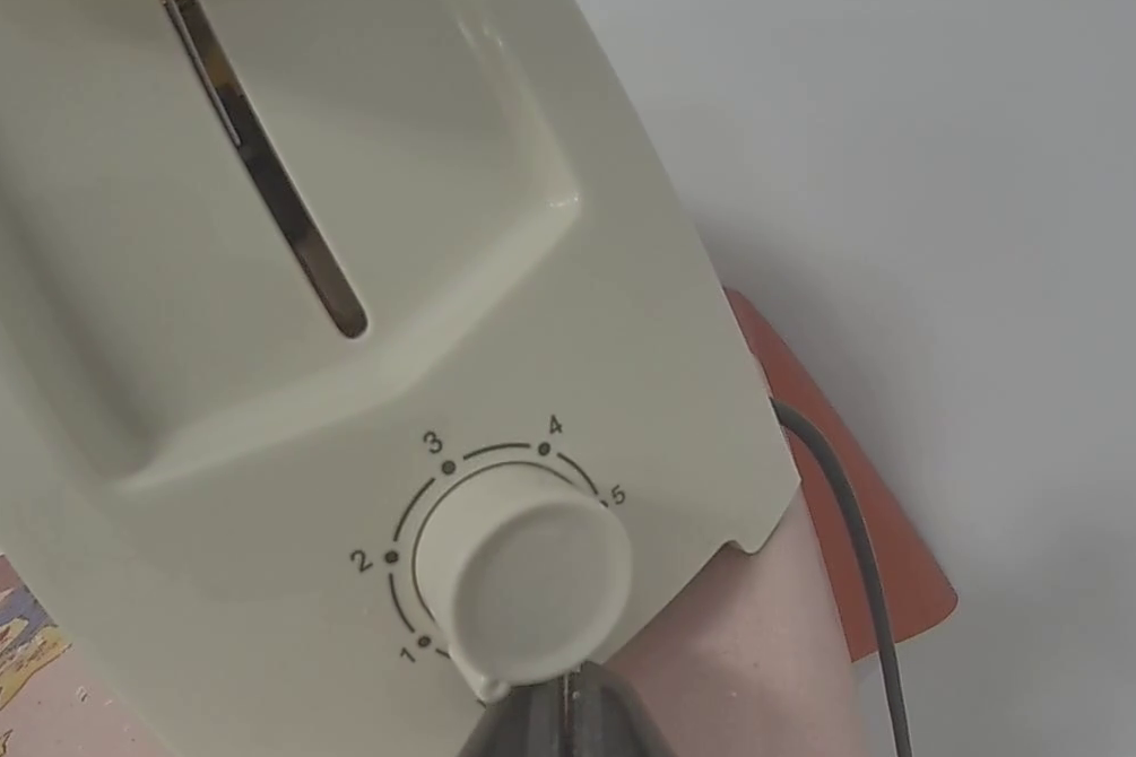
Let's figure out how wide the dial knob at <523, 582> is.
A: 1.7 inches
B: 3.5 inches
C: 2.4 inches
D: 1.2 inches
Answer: D
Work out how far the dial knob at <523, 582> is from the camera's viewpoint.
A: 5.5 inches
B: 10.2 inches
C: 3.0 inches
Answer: C
